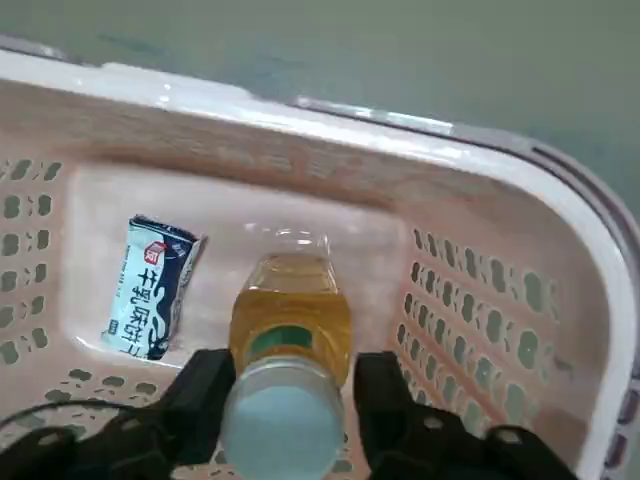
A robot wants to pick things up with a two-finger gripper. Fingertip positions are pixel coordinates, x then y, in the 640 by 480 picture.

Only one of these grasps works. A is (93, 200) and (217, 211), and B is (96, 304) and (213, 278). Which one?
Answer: B

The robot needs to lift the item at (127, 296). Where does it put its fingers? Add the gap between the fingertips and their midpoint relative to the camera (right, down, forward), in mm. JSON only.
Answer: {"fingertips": [[110, 275], [198, 298]], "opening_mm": 62, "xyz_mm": [-116, 30, 266]}

